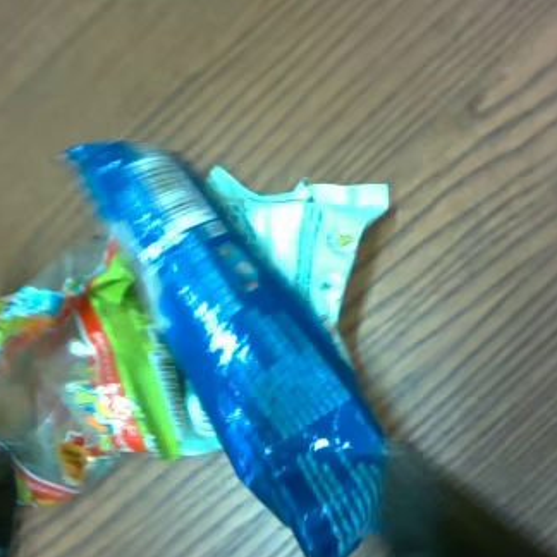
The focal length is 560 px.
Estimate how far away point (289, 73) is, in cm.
28.7
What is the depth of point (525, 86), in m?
0.248
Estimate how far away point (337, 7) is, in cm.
28.8
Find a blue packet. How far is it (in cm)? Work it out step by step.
Position in the image: (255, 351)
Opposite edges: (143, 144), (358, 540)
Apparent size = √((358 − 143)² + (540 − 144)²) = 451 px
Physical size ≈ 16.5 cm
Depth = focal length × physical size / apparent size = 560 × 16.5 / 451 = 20.5 cm
